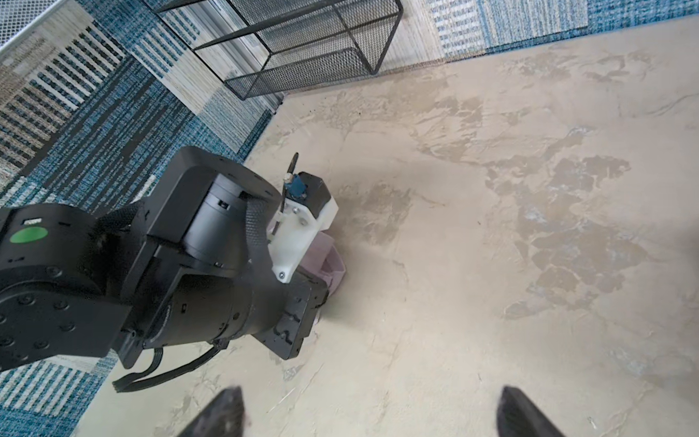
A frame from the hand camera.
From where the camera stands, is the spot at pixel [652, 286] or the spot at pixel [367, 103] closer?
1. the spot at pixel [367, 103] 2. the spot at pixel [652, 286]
2
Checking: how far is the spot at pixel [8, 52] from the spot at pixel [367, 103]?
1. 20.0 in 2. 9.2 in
1
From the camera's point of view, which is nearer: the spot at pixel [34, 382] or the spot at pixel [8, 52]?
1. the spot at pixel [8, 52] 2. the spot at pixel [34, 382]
1
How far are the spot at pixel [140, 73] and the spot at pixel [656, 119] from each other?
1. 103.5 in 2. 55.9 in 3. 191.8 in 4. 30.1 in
4
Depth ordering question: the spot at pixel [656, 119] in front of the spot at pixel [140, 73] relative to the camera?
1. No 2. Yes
2
